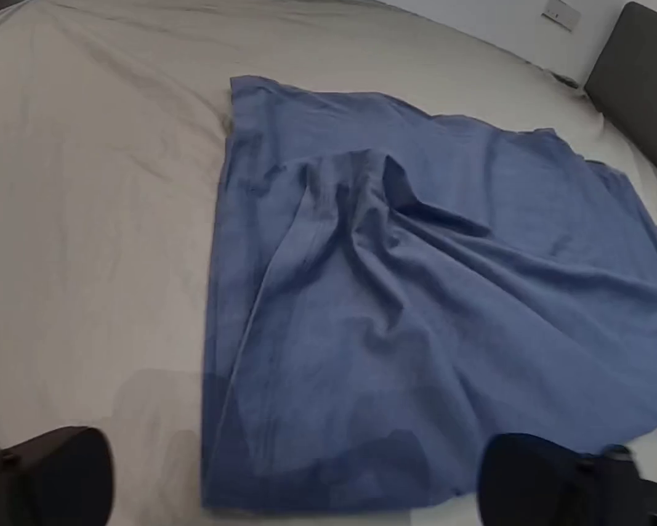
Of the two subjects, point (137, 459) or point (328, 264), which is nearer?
point (137, 459)

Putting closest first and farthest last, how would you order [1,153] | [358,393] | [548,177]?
[358,393] < [1,153] < [548,177]

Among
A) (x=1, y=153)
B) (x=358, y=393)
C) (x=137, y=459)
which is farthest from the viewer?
(x=1, y=153)

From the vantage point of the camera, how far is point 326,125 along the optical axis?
0.29 meters

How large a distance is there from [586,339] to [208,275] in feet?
0.84

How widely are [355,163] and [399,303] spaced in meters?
0.12

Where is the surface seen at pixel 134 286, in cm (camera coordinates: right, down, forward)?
(-9.4, 1.1, 15.3)

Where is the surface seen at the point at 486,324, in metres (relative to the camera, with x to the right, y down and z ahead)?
(0.094, 0.036, 0.193)

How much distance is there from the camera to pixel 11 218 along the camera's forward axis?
0.15 meters

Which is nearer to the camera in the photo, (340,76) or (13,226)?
(13,226)

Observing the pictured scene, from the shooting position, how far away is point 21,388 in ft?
0.34

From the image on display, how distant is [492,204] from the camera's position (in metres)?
0.28

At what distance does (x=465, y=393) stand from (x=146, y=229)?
7.47 inches

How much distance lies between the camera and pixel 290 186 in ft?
0.73

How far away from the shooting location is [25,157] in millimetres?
184

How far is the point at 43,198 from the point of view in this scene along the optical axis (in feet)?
0.55

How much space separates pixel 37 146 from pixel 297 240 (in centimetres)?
21.6

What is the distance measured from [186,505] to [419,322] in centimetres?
13.8

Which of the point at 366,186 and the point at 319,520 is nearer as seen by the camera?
the point at 319,520

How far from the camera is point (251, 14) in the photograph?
1.676ft

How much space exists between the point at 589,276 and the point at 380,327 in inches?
8.36

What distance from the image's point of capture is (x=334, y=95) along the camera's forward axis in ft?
1.09

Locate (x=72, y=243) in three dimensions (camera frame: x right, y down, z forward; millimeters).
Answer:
(-138, -11, 156)
